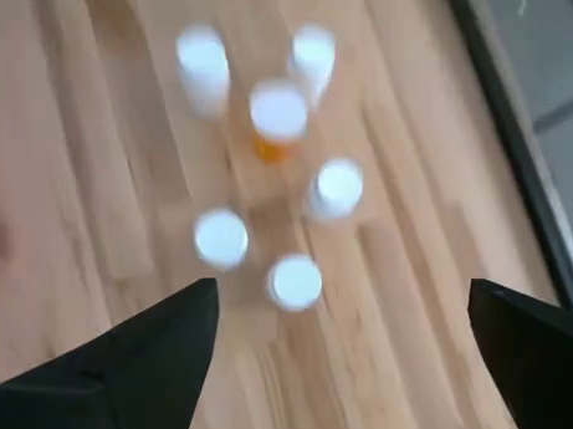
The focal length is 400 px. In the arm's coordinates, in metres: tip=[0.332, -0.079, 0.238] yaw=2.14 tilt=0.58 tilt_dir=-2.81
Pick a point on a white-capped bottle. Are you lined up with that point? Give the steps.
White-capped bottle: at (203, 69)
Spot straight below the gripper: (285, 301)
Offset right in the picture ≈ -0.066 m
Offset up in the picture ≈ 0.172 m
Picture right, in the arm's axes = (cos(yaw), sin(yaw)) = (cos(2.14), sin(2.14)) = (-0.539, 0.842)
Picture up, in the arm's axes = (-sin(yaw), cos(yaw)) = (-0.842, -0.539)
Move = offset right * picture right + offset up * picture up = -0.066 * (-0.539, 0.842) + 0.172 * (-0.842, -0.539) = (-0.109, -0.148) m
Goal = tip + move = (0.332, -0.079) + (-0.109, -0.148) = (0.223, -0.227) m
Length of the move = sqrt((-0.109)^2 + (-0.148)^2) = 0.184 m
Lined up (within 0.02 m)? 0.184 >= 0.02, so no
